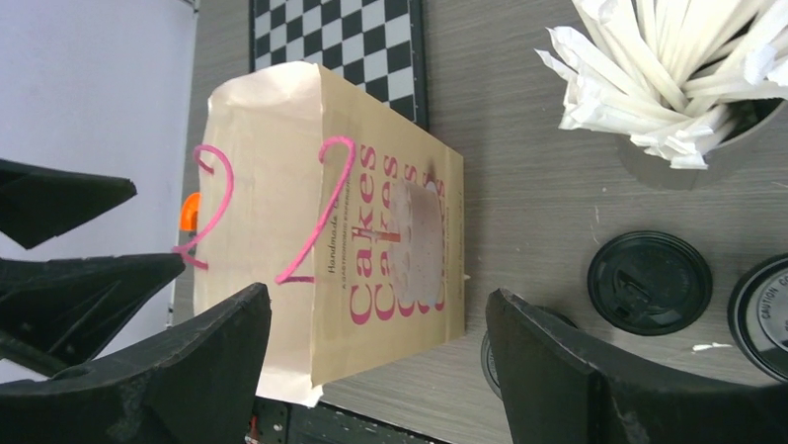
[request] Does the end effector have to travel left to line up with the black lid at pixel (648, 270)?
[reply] Nope
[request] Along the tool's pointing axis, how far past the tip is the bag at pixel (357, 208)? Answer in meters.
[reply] 0.137 m or so.
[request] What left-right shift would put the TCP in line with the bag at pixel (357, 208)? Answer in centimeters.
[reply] Close to 1.7 cm to the left.
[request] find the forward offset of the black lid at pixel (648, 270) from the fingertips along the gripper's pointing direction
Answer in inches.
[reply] That'd be 5.4 in.
